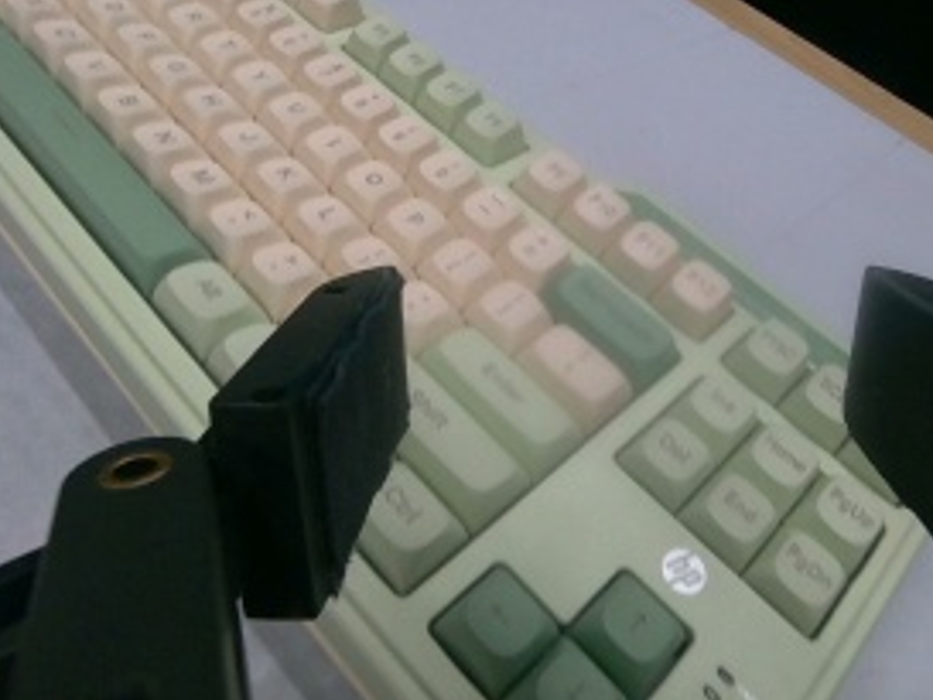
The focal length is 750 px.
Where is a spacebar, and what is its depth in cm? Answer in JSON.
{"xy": [134, 227], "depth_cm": 17.9}
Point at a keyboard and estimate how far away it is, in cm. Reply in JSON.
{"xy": [644, 537], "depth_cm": 16.4}
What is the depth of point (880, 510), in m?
0.176
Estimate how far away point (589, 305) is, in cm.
19.6
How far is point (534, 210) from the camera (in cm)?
22.5
